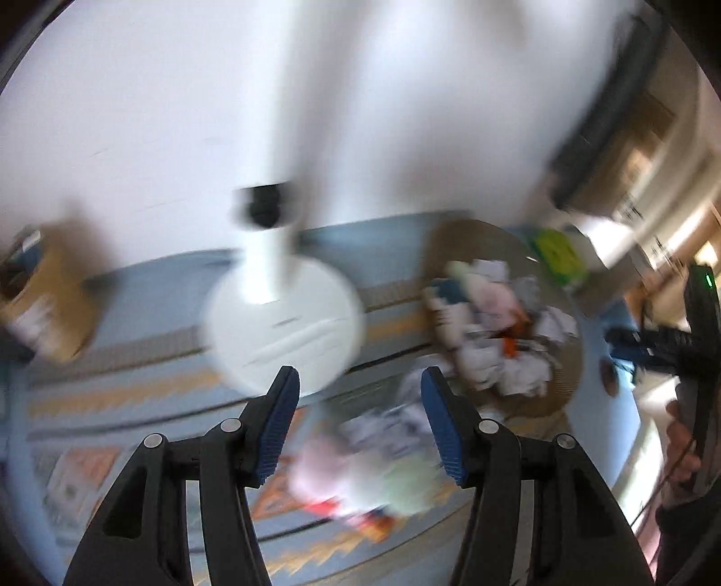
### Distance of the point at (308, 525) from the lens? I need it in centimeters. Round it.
18 cm

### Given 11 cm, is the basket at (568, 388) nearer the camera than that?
no

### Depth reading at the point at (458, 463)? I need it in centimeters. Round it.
7 cm

